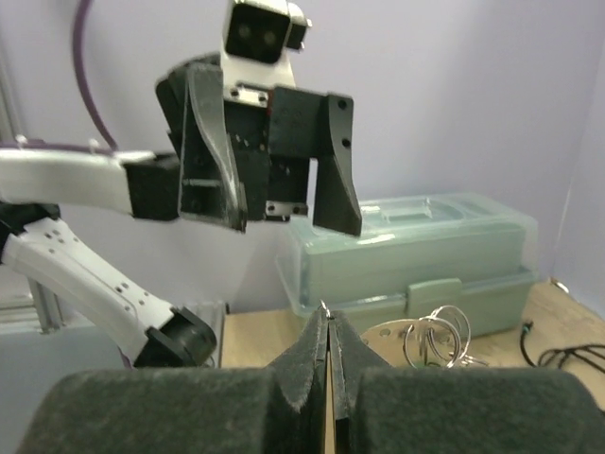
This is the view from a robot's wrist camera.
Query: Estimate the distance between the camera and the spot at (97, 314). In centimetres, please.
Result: 49.2 cm.
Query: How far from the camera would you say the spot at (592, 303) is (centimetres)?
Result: 79.6 cm.
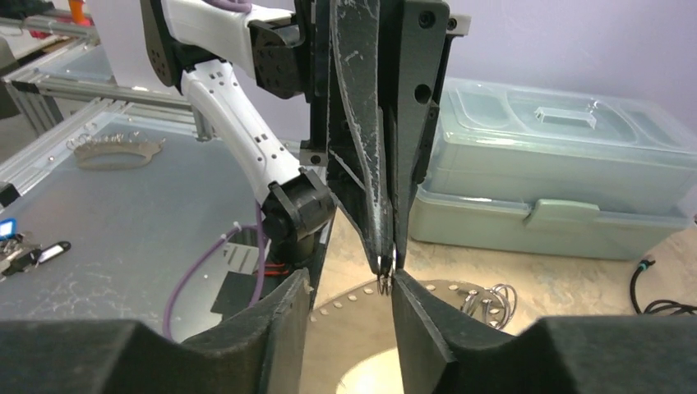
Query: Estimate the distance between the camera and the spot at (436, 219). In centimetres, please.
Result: 54.2 cm.
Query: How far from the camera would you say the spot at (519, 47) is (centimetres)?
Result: 58.0 cm.
